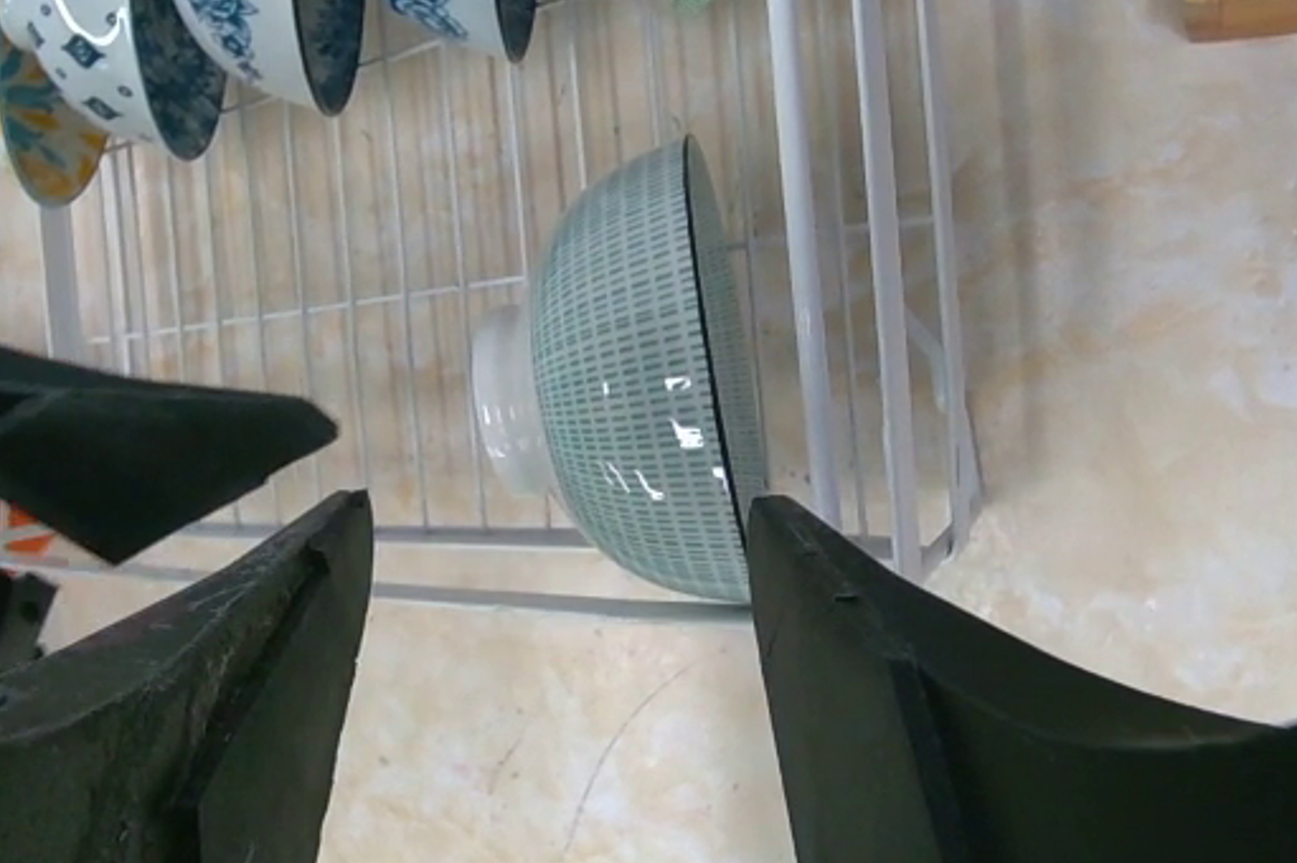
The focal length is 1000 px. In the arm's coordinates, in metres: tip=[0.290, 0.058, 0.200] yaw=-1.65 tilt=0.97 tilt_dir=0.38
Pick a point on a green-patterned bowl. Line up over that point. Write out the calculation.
Green-patterned bowl: pixel (640, 346)
Spot straight below the gripper: (724, 458)
Gap right in the picture: about -0.019 m
Gap up in the picture: about 0.023 m
Picture right, in the arm's axes = (cos(yaw), sin(yaw)) = (cos(-1.65), sin(-1.65)) = (-0.079, -0.997)
Picture up, in the arm's axes = (-sin(yaw), cos(yaw)) = (0.997, -0.079)
Move = gap right * picture right + gap up * picture up = -0.019 * (-0.079, -0.997) + 0.023 * (0.997, -0.079) = (0.024, 0.017) m
Target = tip + move = (0.290, 0.058) + (0.024, 0.017) = (0.314, 0.075) m
Distance to move = sqrt(0.024^2 + 0.017^2) = 0.029 m
Lined up already (within 0.02 m)? 0.029 >= 0.02, so no
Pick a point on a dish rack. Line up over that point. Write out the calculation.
Dish rack: pixel (323, 262)
Spot straight below the gripper: (724, 458)
Gap right in the picture: about -0.252 m
Gap up in the picture: about 0.054 m
Picture right, in the arm's axes = (cos(yaw), sin(yaw)) = (cos(-1.65), sin(-1.65)) = (-0.079, -0.997)
Picture up, in the arm's axes = (-sin(yaw), cos(yaw)) = (0.997, -0.079)
Move = gap right * picture right + gap up * picture up = -0.252 * (-0.079, -0.997) + 0.054 * (0.997, -0.079) = (0.074, 0.247) m
Target = tip + move = (0.290, 0.058) + (0.074, 0.247) = (0.364, 0.305) m
Distance to move = sqrt(0.074^2 + 0.247^2) = 0.258 m
Lined up already (within 0.02 m)? 0.258 >= 0.02, so no
